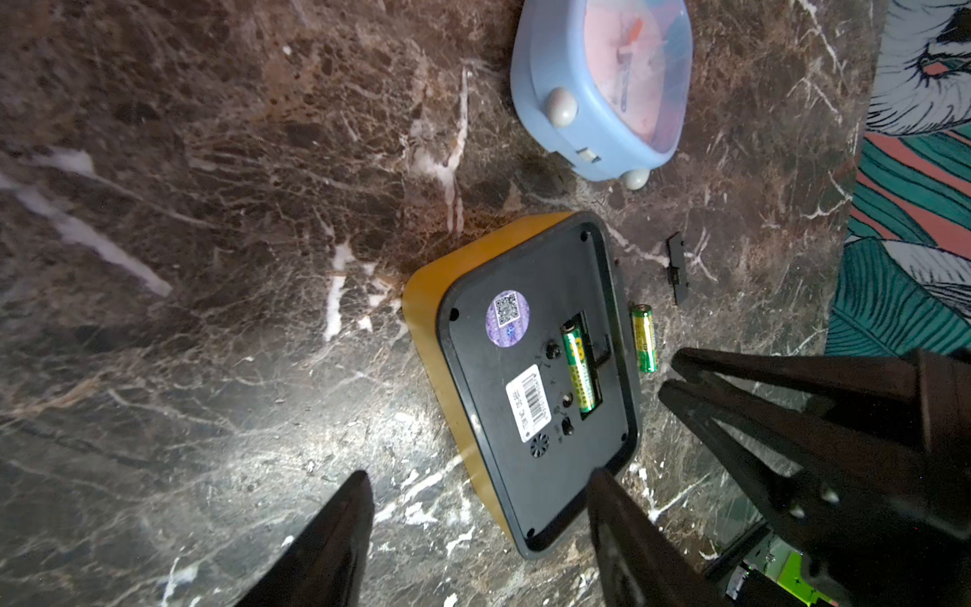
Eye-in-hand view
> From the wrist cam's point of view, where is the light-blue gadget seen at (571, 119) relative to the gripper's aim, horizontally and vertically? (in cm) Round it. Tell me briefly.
Roughly 4 centimeters to the right and 9 centimeters up.
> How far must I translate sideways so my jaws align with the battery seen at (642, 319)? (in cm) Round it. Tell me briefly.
Just about 12 centimeters to the right.
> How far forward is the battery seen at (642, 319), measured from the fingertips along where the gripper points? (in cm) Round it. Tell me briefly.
It's 15 centimeters.
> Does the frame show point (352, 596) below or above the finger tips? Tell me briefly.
In the frame, point (352, 596) is below the finger tips.
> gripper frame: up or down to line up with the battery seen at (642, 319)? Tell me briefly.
The gripper should go down.
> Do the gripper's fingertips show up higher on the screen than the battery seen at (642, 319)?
No.
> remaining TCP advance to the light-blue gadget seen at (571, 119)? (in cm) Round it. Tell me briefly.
Approximately 10 centimeters.
